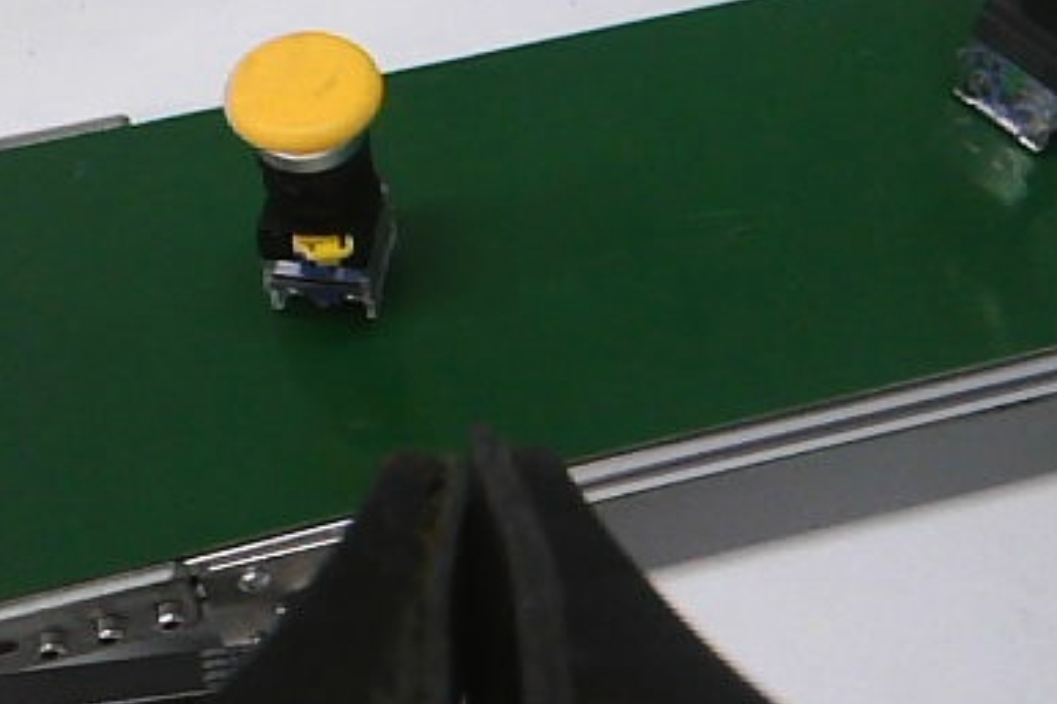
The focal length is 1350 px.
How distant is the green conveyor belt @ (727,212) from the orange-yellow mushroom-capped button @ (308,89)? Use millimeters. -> 138 mm
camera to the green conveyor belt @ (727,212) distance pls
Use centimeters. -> 38.5 cm
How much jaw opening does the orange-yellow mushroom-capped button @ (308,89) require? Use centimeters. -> 3.5 cm
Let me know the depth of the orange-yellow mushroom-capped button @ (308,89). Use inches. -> 12.0 in
